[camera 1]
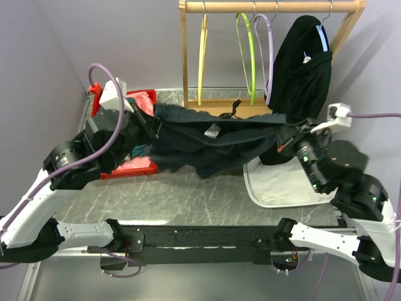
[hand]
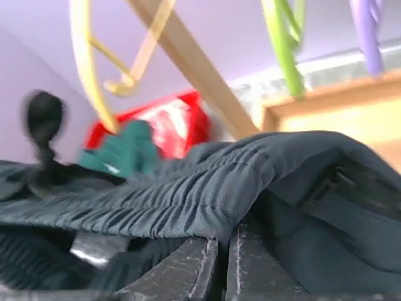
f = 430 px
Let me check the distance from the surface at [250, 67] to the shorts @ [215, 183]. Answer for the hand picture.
Approx. 32.1 in.

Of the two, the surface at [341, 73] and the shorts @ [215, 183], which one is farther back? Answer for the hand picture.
The surface at [341, 73].

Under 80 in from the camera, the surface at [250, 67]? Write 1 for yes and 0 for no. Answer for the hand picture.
1

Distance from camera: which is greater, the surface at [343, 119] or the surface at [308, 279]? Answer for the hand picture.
The surface at [343, 119].

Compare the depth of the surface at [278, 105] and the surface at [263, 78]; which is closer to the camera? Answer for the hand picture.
The surface at [278, 105].

